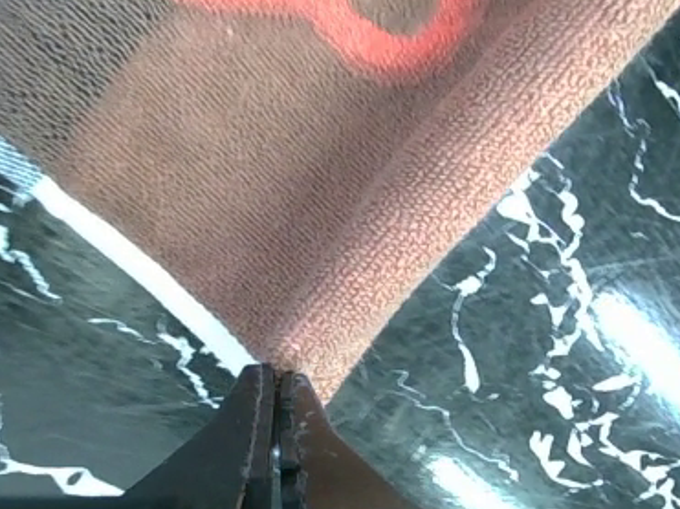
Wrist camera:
the point at [94, 303] depth from viewpoint (millimetres) ... 201
the point at [433, 185] depth from viewpoint (millimetres) ... 155
the point at [567, 482] depth from viewpoint (millimetres) ... 266
the point at [343, 465] depth from viewpoint (millimetres) ... 91
the point at [299, 244] depth from viewpoint (millimetres) ... 167
the point at [28, 118] depth from viewpoint (millimetres) ... 156
the point at [503, 158] camera depth (millimetres) ... 156
the point at [94, 303] → the point at [433, 185] length (millimetres) ... 105
